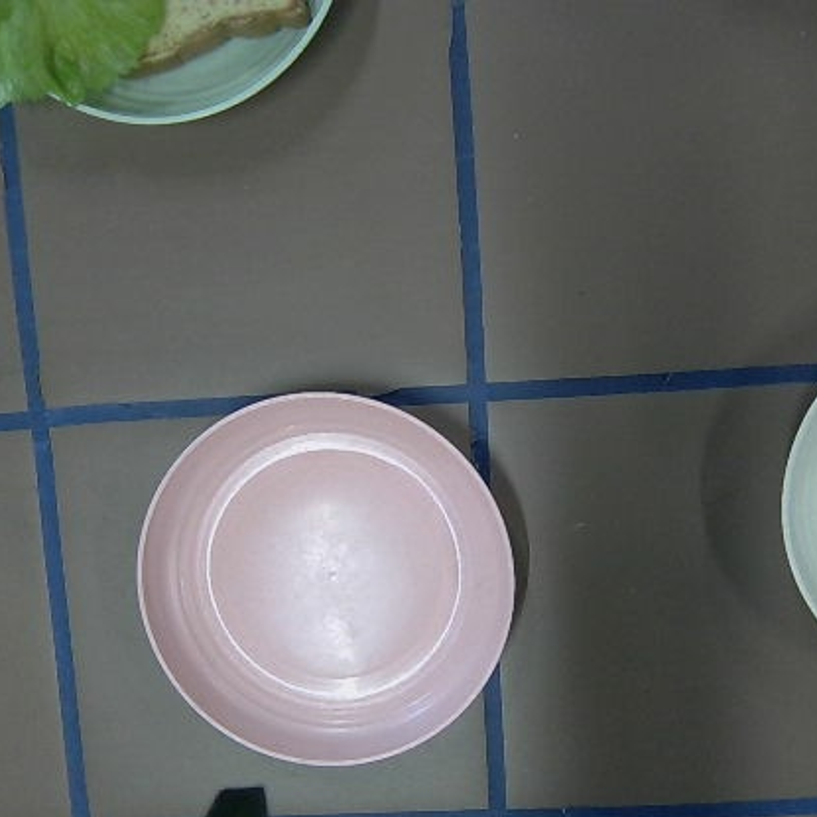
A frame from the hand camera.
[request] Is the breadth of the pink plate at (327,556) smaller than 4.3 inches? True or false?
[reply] False
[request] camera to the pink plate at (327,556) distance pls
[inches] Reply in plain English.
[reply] Depth: 19.9 inches.
